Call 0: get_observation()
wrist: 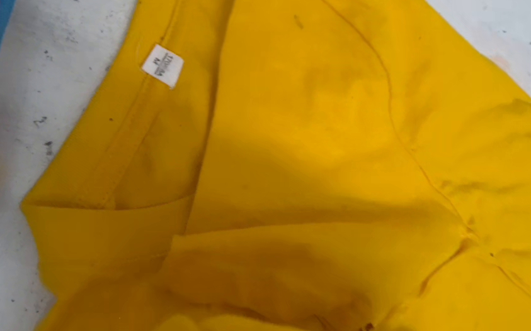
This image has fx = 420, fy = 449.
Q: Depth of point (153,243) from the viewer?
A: 182mm
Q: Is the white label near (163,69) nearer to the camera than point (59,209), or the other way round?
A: point (59,209)
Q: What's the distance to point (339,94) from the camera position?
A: 226mm
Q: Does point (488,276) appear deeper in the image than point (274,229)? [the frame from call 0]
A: yes
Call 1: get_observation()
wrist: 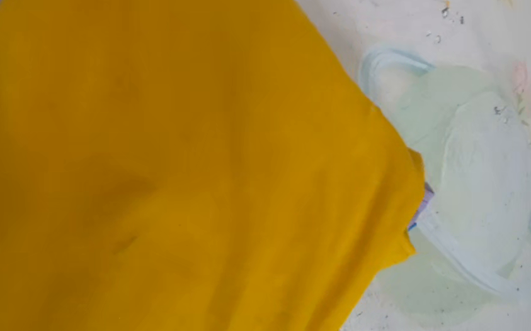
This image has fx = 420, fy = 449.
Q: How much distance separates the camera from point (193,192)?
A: 171mm
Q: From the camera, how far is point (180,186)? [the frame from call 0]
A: 191mm
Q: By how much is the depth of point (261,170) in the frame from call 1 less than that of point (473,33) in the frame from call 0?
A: 115mm
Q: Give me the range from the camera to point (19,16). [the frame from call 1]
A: 138mm
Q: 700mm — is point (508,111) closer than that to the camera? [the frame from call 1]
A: yes
